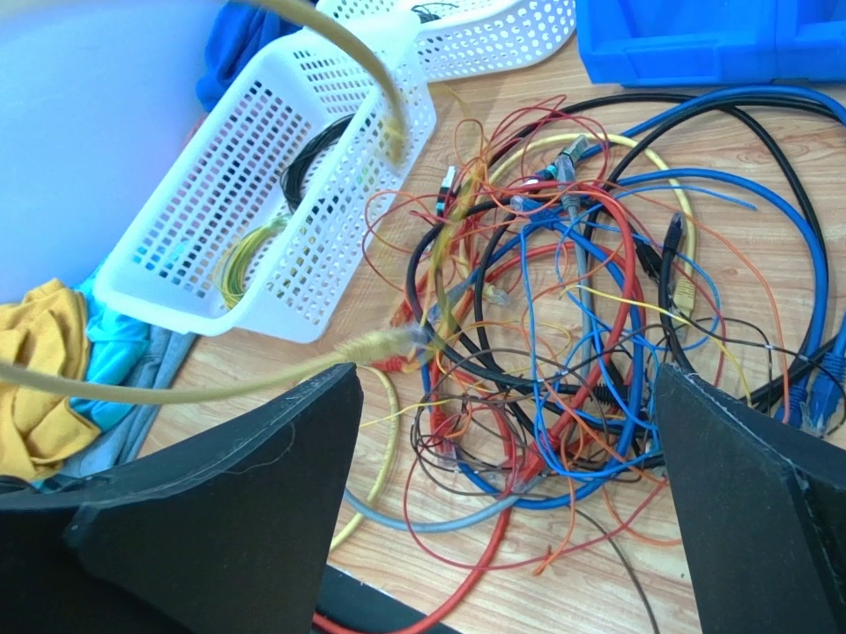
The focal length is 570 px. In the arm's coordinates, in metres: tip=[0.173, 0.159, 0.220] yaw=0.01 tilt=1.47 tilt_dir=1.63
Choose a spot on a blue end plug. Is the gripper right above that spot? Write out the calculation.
Blue end plug: pixel (834, 366)
Spot straight below the gripper: (679, 536)
Offset right in the picture ~ 0.096 m
Offset up in the picture ~ 0.071 m
Picture right, in the arm's axes = (cos(yaw), sin(yaw)) = (cos(0.01), sin(0.01)) = (1.000, 0.010)
Picture up, in the arm's axes = (-sin(yaw), cos(yaw)) = (-0.010, 1.000)
Move = offset right * picture right + offset up * picture up = 0.096 * (1.000, 0.010) + 0.071 * (-0.010, 1.000) = (0.095, 0.072) m
Goal = tip + move = (0.173, 0.159) + (0.095, 0.072) = (0.268, 0.231) m
Length of the move = sqrt(0.095**2 + 0.072**2) = 0.119 m
Lined up (within 0.02 m)? 0.119 >= 0.02, so no
